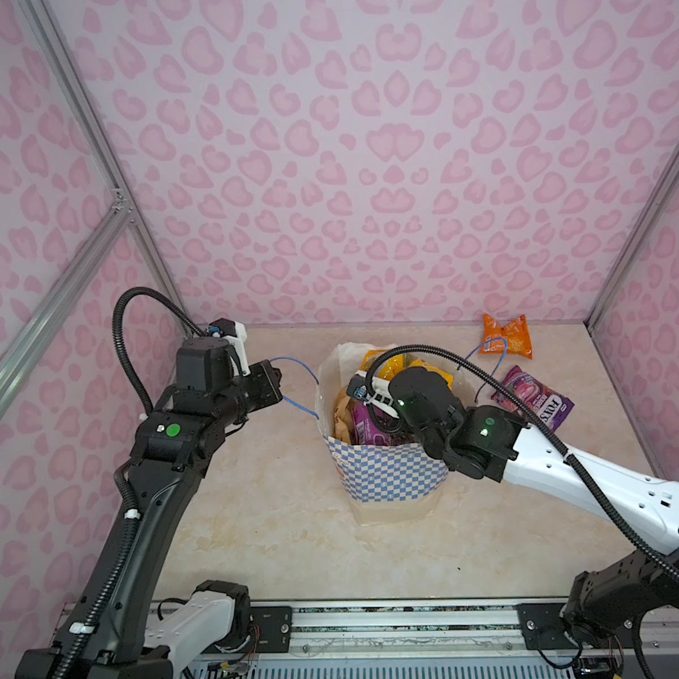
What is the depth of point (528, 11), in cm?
73.2
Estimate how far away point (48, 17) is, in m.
0.698
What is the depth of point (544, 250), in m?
1.085
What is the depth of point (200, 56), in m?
0.768
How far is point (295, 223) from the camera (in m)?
1.018
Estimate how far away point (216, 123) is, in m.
0.850
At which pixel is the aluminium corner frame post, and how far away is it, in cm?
(43, 15), 68.6 cm
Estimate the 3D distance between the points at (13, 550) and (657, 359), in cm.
134.8
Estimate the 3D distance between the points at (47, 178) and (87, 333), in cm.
28.5
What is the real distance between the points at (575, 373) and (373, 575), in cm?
73.4
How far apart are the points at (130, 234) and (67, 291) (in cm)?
29.9
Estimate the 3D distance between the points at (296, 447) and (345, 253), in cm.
49.9
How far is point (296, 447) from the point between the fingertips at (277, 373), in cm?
30.8
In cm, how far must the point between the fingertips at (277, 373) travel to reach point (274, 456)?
31.2
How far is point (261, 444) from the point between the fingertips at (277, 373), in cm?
32.2
